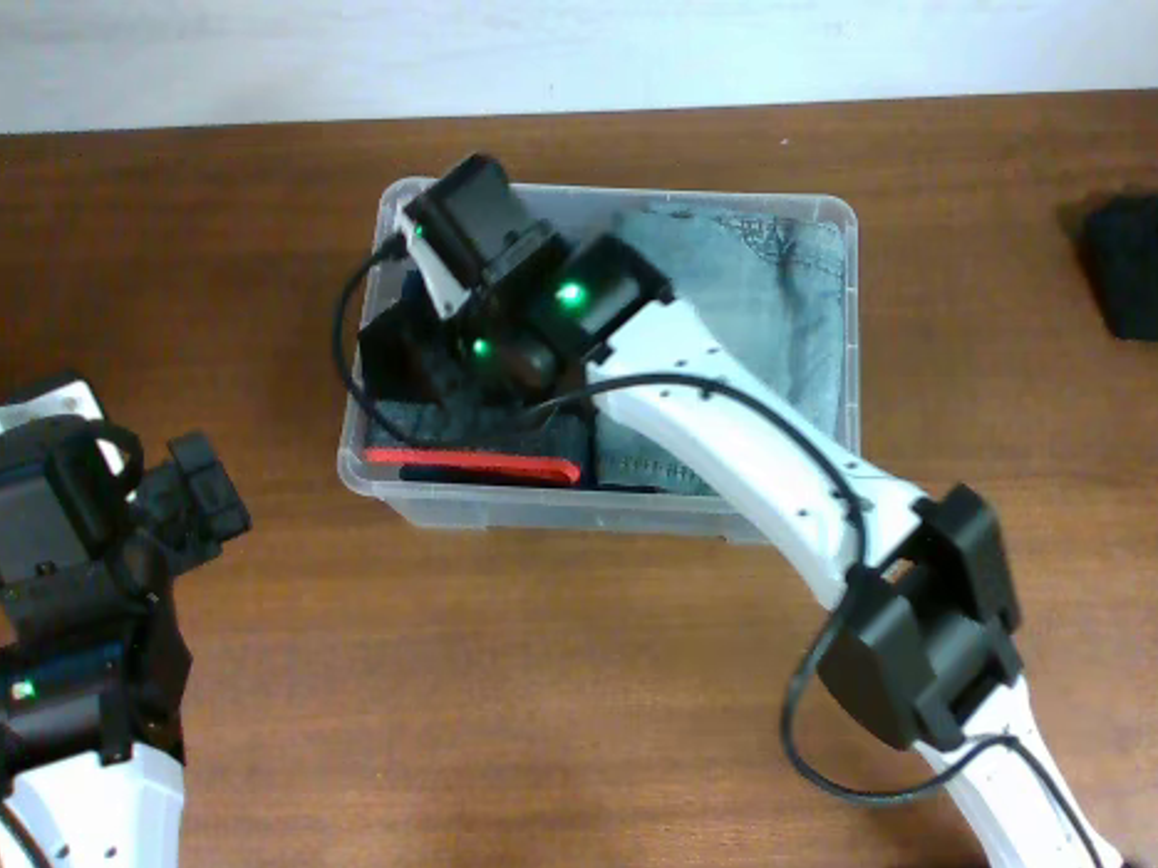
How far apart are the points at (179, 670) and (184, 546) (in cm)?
15.0
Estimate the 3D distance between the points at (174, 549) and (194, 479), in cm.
4.2
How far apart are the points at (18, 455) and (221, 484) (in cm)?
16.6
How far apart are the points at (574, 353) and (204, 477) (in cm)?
25.6
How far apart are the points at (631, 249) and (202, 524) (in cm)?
29.9
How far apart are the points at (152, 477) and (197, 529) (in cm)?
4.0
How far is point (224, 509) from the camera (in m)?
0.68
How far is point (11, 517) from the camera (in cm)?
50.0
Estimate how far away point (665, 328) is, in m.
0.57
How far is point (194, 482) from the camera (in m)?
0.67
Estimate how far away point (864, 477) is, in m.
0.54
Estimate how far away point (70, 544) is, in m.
0.51
